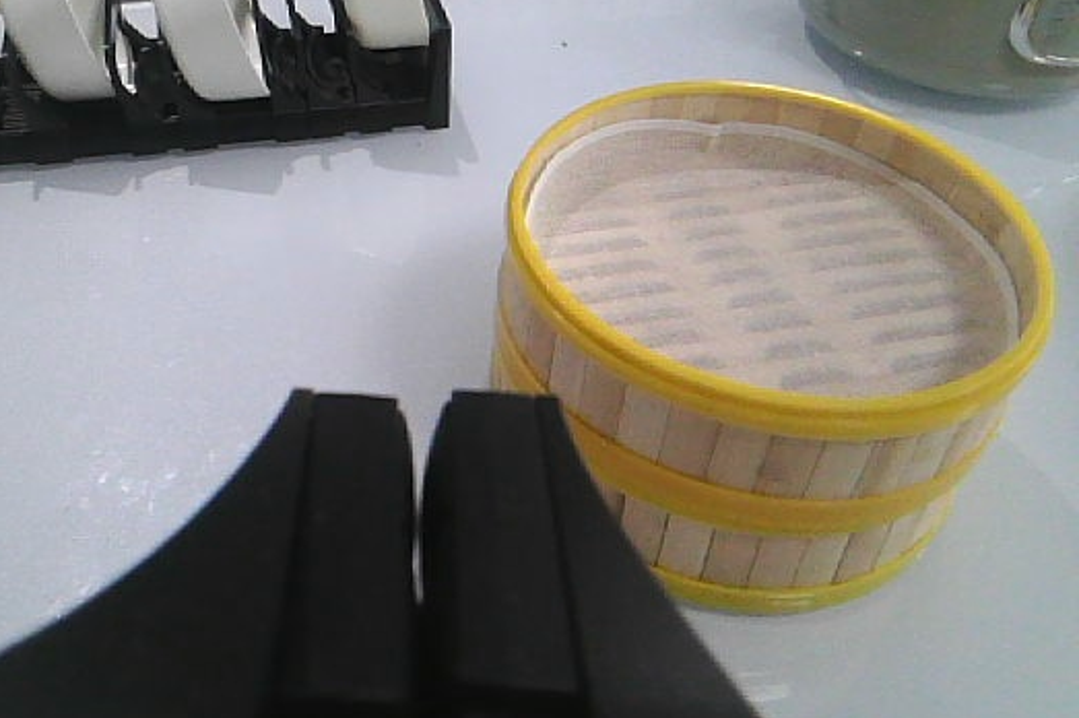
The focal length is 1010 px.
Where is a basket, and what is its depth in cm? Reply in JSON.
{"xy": [778, 304], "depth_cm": 43.9}
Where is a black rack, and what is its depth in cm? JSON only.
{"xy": [333, 87], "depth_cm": 71.1}
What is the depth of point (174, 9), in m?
0.634
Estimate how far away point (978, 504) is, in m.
0.470
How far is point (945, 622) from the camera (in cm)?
42.5
